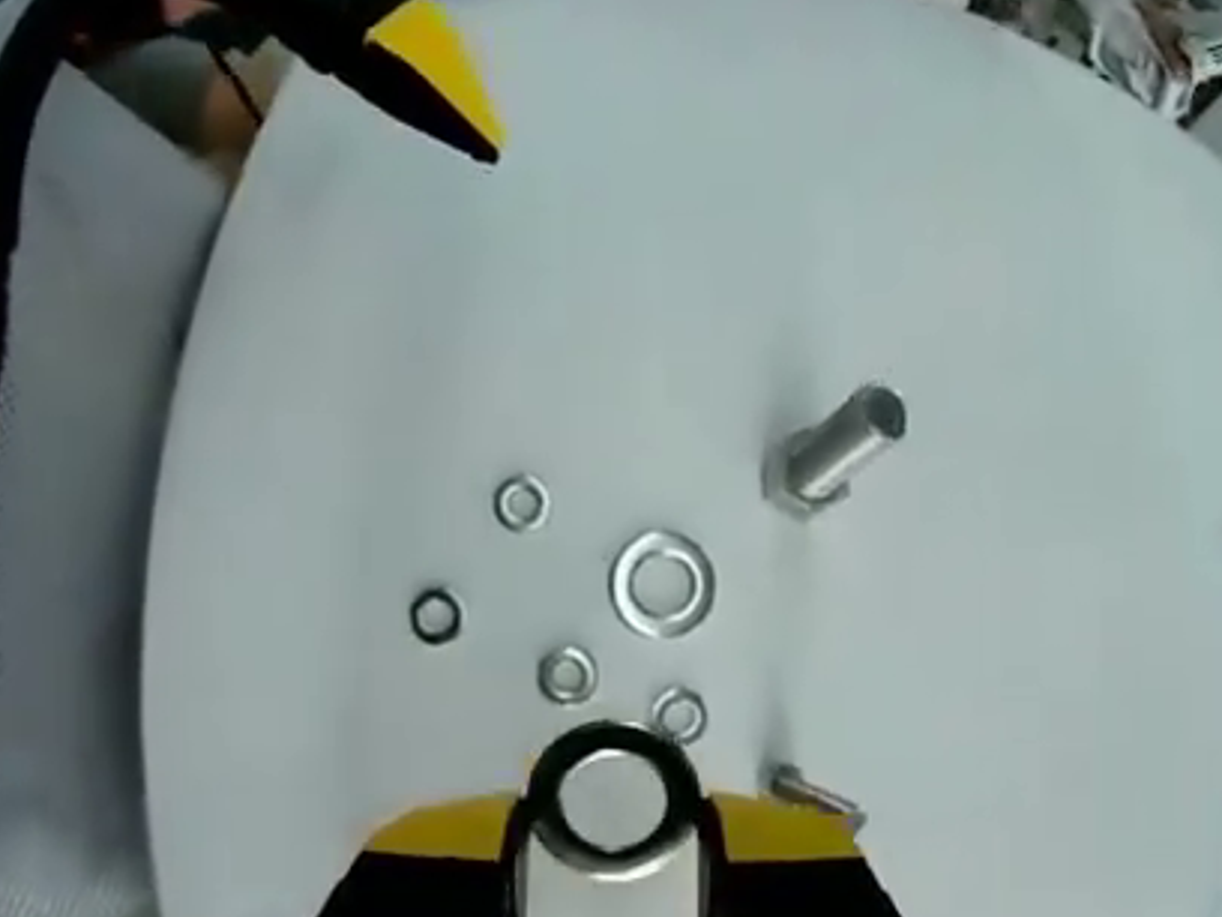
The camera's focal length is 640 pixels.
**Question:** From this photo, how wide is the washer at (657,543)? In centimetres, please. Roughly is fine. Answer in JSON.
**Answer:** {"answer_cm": 4}

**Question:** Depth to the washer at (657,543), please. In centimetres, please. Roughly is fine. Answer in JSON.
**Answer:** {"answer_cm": 22}

